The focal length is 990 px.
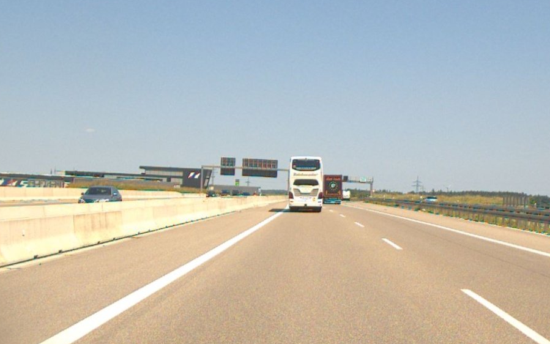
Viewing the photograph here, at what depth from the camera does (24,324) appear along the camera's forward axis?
36.5 ft

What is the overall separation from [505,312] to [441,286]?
359cm

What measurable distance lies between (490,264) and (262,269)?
520 centimetres

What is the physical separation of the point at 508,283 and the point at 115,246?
12033 mm

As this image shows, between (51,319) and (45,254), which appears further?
(45,254)

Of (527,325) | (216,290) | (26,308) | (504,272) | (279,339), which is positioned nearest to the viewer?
(279,339)

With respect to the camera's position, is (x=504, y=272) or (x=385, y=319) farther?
(x=504, y=272)

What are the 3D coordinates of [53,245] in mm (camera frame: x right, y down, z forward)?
(-4967, 1567, 22513)

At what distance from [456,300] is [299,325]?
139 inches

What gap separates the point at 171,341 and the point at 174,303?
3.42 m

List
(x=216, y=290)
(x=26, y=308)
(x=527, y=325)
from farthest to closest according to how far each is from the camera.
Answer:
1. (x=216, y=290)
2. (x=26, y=308)
3. (x=527, y=325)

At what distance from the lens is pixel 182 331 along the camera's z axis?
1071cm

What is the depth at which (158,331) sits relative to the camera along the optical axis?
35.1ft

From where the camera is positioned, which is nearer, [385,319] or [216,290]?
[385,319]

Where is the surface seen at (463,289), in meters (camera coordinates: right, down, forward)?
(3.00, 1.79, 15.59)

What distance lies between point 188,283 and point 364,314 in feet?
15.6

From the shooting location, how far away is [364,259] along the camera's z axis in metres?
22.4

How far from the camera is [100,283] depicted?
52.6ft

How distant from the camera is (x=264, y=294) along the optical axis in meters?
14.5

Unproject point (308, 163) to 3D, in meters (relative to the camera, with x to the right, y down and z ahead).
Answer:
(2.46, -0.58, 72.73)

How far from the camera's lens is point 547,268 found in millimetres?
20169

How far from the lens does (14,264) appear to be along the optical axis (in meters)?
19.4

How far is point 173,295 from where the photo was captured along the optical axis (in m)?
14.3
